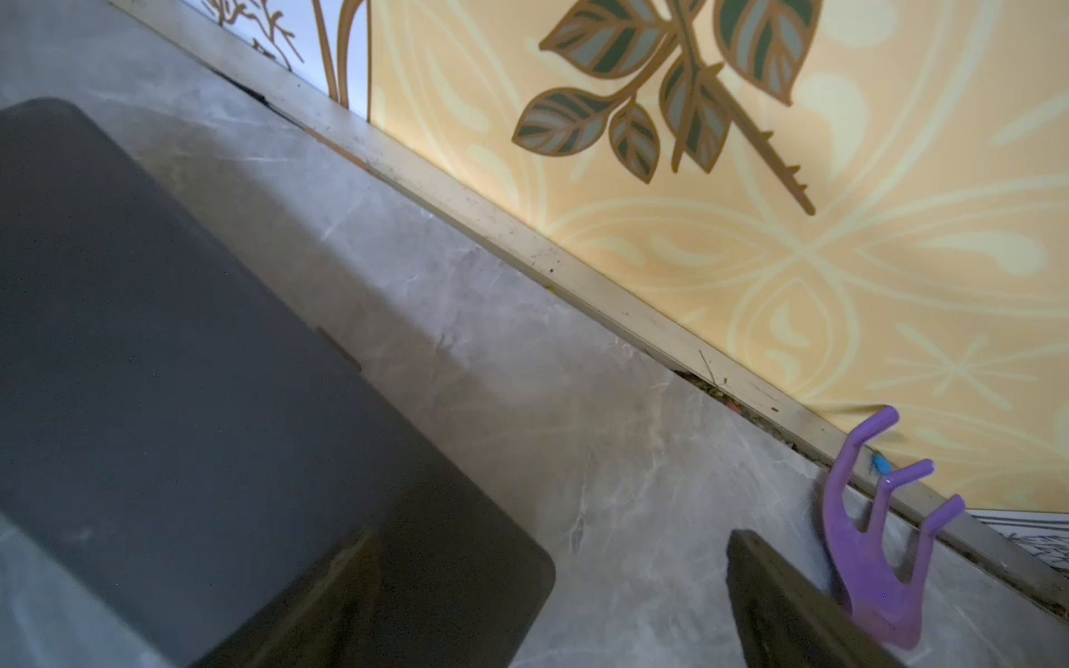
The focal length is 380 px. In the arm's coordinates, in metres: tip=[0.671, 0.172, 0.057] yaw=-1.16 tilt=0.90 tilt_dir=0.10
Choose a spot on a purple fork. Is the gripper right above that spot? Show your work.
Purple fork: at (868, 550)
Spot straight below the gripper: (501, 533)
Error right in the picture ≈ 0.193 m
Error up in the picture ≈ -0.012 m
Picture right, in the arm's axes = (cos(yaw), sin(yaw)) = (cos(-1.16), sin(-1.16)) = (0.399, -0.917)
Picture up, in the arm's axes = (-sin(yaw), cos(yaw)) = (0.917, 0.399)
Move = error right × picture right + error up × picture up = 0.193 × (0.399, -0.917) + (-0.012) × (0.917, 0.399) = (0.066, -0.182) m
Goal = tip + move = (0.671, 0.172) + (0.066, -0.182) = (0.737, -0.010) m
Distance to move = √(0.066² + (-0.182)²) = 0.194 m
Lined up (within 0.02 m)? 0.194 ≥ 0.02, so no
